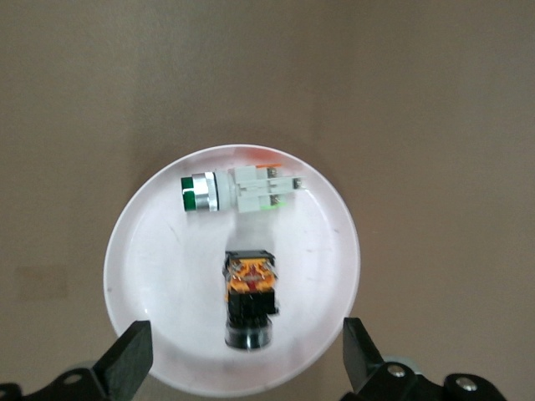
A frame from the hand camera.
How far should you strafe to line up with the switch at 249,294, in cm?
left 0.4 cm

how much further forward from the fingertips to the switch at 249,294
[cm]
5.9 cm

